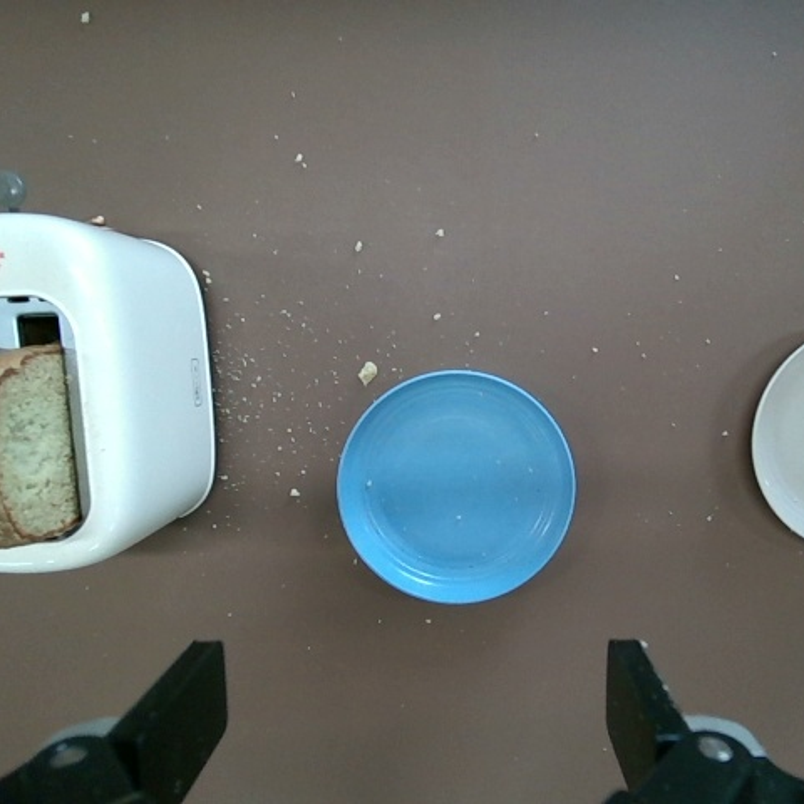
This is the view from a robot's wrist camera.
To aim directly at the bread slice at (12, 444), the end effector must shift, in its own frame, up.
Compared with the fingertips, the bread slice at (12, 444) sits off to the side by 22.8 centimetres left.
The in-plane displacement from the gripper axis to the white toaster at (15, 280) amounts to 25.3 centimetres left and 11.9 centimetres up.
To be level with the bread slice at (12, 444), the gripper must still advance 18.1 centimetres.
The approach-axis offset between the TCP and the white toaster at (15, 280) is 22.8 centimetres.
